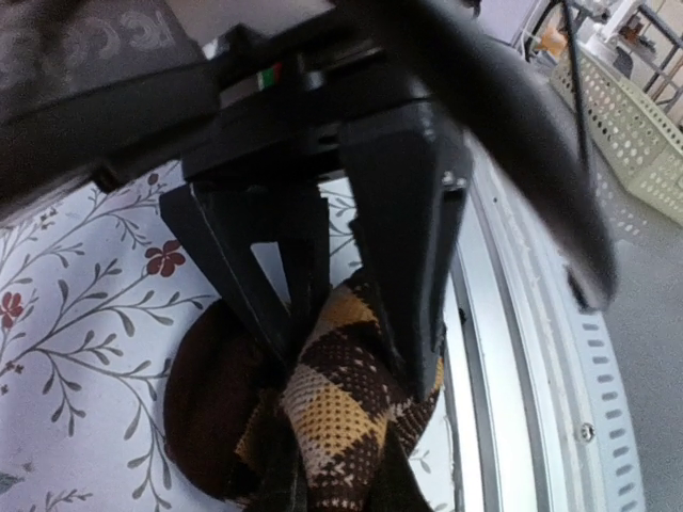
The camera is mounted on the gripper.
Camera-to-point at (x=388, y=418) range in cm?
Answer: 8 centimeters
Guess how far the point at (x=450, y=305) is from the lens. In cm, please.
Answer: 17 centimeters
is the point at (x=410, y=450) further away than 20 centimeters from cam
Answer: no
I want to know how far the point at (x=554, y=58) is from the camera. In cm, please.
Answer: 52 centimeters
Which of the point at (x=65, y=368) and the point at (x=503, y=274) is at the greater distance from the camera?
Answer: the point at (x=503, y=274)
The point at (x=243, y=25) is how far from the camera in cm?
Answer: 8 centimeters
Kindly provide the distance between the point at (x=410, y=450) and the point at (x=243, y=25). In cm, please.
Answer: 13 centimeters
